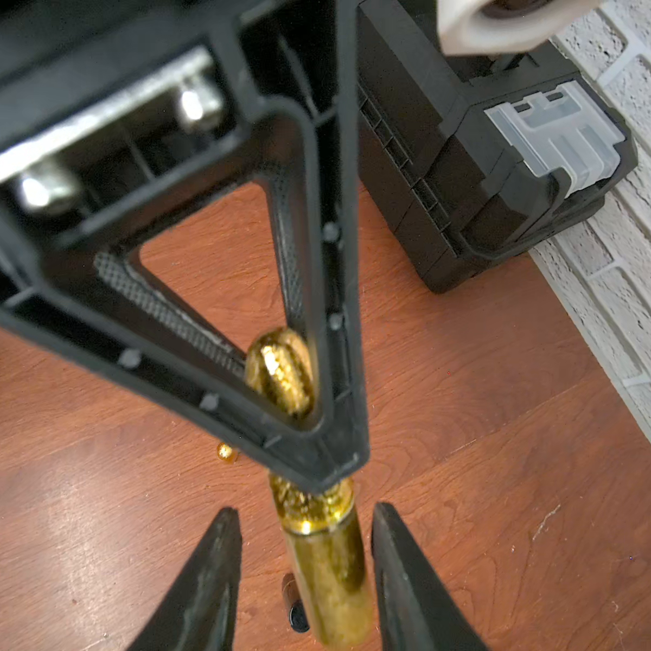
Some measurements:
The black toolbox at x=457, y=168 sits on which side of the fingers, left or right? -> Right.
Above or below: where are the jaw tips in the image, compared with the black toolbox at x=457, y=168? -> Below.
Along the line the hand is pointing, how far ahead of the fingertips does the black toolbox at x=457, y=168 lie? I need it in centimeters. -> About 32.4 cm.
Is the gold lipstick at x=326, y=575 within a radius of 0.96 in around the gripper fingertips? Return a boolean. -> True
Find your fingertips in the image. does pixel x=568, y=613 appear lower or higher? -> Lower.
